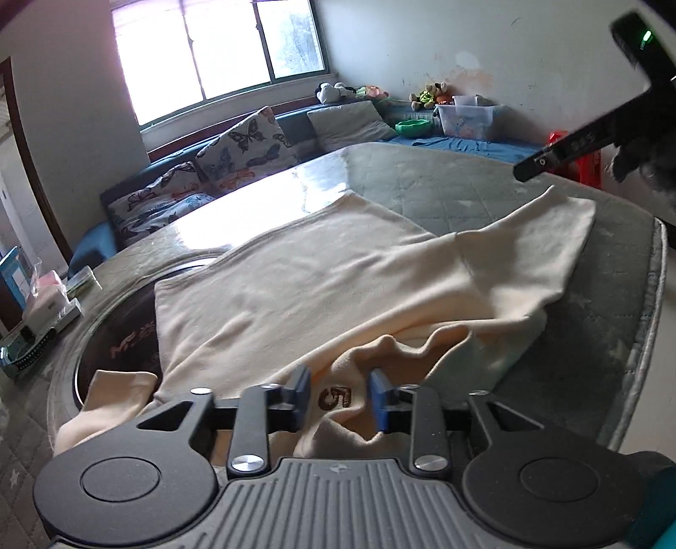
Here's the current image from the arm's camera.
Compared with pixel (132,285), is pixel (595,310) closer to the camera?
Yes

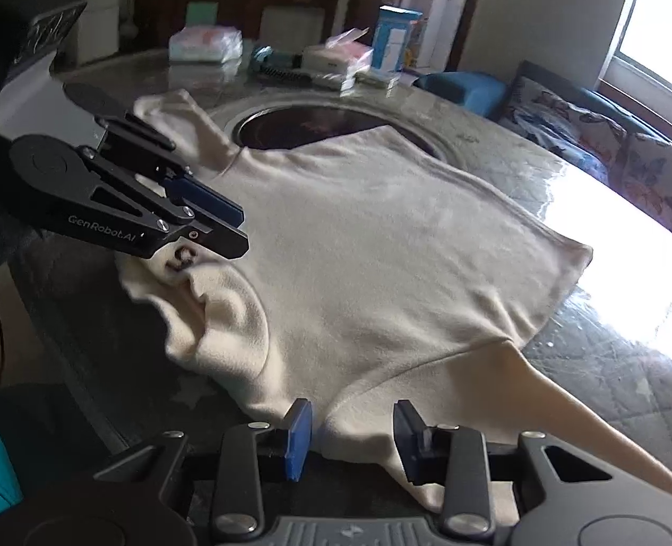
Compared with pixel (660,153), is pixel (165,252) closer to the camera?
Yes

